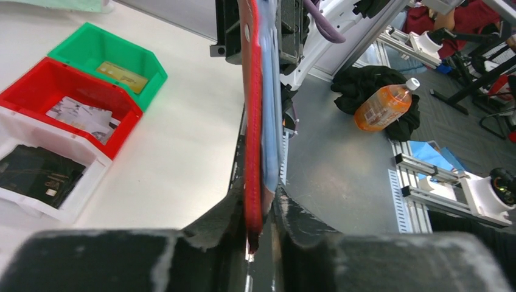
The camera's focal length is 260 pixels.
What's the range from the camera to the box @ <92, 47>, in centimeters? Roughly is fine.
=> 56 centimeters
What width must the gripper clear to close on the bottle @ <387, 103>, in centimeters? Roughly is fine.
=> 10 centimeters
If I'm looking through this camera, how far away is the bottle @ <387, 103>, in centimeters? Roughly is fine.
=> 73 centimeters
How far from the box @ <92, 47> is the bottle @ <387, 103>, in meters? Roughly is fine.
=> 0.74 meters
